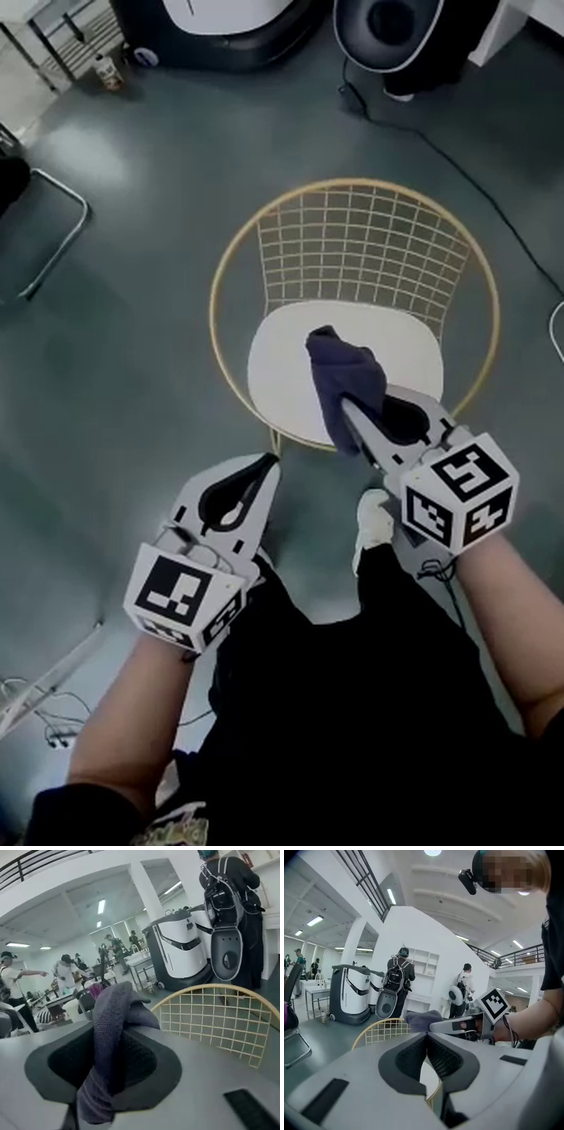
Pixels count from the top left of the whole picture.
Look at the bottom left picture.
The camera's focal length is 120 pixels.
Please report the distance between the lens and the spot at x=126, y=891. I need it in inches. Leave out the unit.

121.0

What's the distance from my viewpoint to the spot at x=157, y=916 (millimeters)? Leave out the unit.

1976

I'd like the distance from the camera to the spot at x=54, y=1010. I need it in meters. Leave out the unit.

1.910

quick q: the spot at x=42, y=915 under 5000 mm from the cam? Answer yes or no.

Yes.

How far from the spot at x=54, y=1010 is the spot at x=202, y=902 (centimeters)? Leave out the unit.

348.9

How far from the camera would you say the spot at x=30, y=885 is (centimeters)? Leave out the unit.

93.8

